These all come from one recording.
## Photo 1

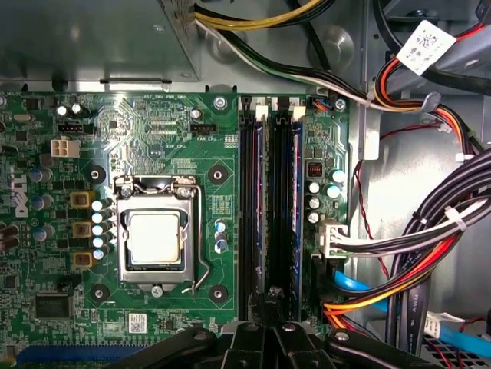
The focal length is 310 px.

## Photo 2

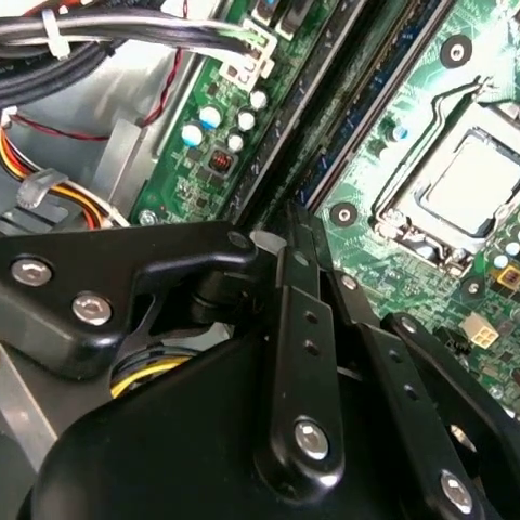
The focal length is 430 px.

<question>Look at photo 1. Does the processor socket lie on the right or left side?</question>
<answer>Left</answer>
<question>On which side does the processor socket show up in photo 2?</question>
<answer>Right</answer>
